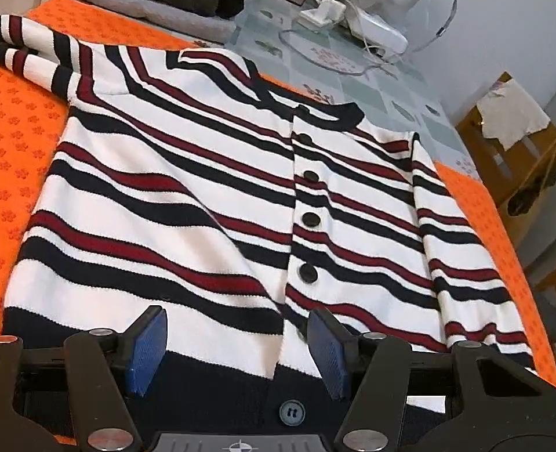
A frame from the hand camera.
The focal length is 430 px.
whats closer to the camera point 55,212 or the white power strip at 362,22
Of point 55,212 and the white power strip at 362,22, nearest the camera position is point 55,212.
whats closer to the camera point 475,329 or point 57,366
Of point 475,329 and point 57,366, nearest the camera position is point 57,366.
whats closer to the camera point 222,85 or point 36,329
Of point 222,85 and point 36,329, nearest the camera position is point 36,329.
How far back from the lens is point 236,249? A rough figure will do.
In this image, the depth of point 236,249 is roughly 33 centimetres.
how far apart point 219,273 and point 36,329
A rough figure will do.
Measured in 3D, the distance from point 219,273 to point 36,329 is 14 centimetres.
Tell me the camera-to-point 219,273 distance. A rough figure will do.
From where the picture was taken, point 219,273 is about 32 centimetres away.
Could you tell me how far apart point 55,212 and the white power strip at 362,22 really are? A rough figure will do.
A straight line from point 55,212 to the white power strip at 362,22 would be 88 centimetres long.
